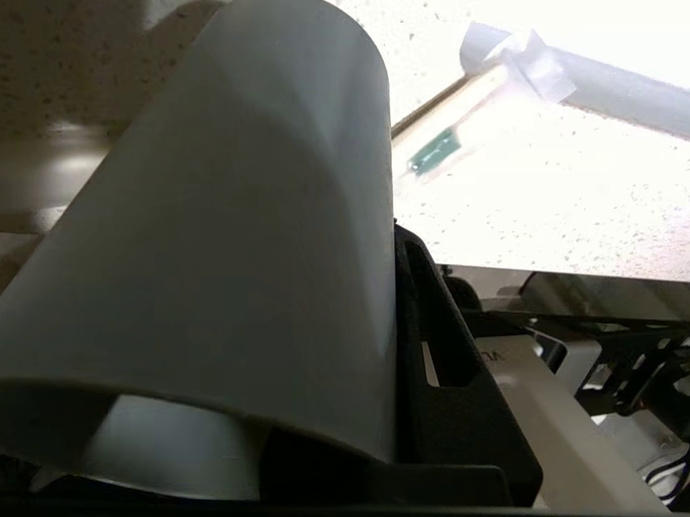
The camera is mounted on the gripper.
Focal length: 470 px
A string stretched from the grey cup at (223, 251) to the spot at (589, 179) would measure 31.4 centimetres.
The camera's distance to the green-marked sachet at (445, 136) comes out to 24.4 centimetres.
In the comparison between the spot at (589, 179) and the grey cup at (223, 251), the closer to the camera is the grey cup at (223, 251).
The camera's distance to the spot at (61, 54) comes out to 18.1 centimetres.
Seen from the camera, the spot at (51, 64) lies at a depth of 18.3 centimetres.
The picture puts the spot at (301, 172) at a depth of 8.6 centimetres.
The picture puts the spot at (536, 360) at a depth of 48.2 centimetres.
